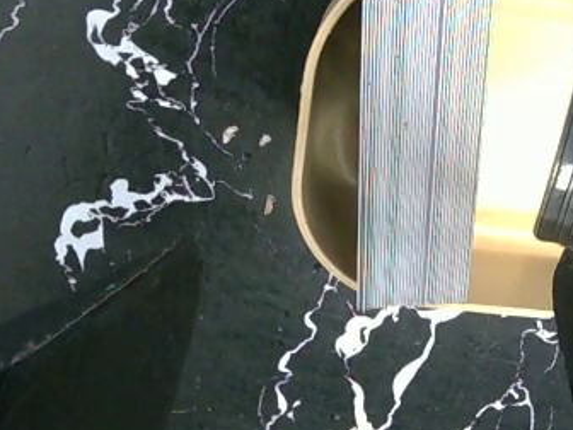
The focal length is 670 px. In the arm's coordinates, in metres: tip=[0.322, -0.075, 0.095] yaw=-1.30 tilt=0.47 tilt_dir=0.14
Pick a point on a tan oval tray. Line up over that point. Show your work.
Tan oval tray: pixel (329, 159)
Where the gripper would land: (370, 215)
Error right in the image ≈ -0.011 m
Error up in the image ≈ -0.003 m
Image right, in the arm's axes = (cos(yaw), sin(yaw)) = (cos(-1.30), sin(-1.30)) = (0.267, -0.964)
Image up, in the arm's axes = (-sin(yaw), cos(yaw)) = (0.964, 0.267)
Move = error right × image right + error up × image up = -0.011 × (0.267, -0.964) + (-0.003) × (0.964, 0.267) = (-0.006, 0.010) m
New position = tip + move = (0.322, -0.075) + (-0.006, 0.010) = (0.316, -0.065) m
Length of the move = √((-0.006)² + 0.010²) = 0.012 m
Lined up to begin with (within 0.02 m)? 0.012 < 0.02, so yes
